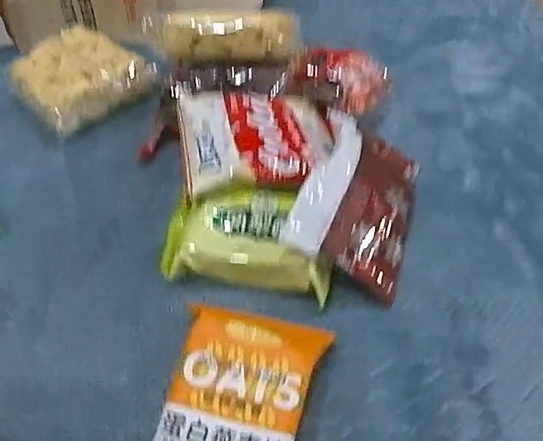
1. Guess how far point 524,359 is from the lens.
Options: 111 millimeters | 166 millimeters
166 millimeters
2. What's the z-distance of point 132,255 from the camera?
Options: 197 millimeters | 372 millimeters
197 millimeters
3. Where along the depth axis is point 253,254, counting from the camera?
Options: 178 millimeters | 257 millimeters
178 millimeters
